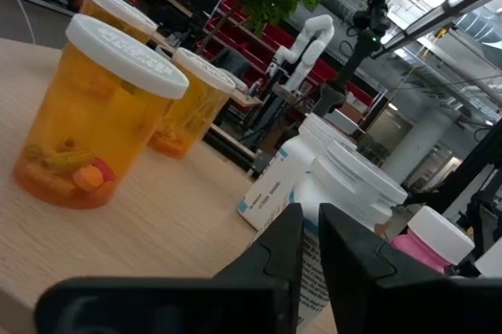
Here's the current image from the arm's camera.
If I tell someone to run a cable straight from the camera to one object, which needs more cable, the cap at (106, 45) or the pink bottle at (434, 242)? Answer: the pink bottle
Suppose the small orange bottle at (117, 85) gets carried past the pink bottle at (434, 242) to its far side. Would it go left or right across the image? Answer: right
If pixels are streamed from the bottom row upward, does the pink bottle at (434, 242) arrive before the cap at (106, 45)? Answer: yes
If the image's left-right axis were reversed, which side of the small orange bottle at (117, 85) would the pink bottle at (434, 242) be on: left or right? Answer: left
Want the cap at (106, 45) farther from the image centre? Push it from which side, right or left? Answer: right
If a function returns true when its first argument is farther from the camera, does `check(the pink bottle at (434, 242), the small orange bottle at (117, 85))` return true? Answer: yes
